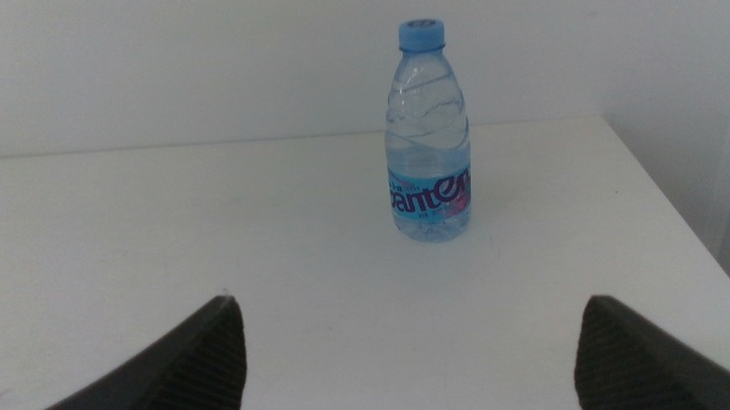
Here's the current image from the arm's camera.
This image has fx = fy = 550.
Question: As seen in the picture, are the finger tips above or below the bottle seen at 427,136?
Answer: below

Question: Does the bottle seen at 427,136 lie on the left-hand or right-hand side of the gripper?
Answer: right

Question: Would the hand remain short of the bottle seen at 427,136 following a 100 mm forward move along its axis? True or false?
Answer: true

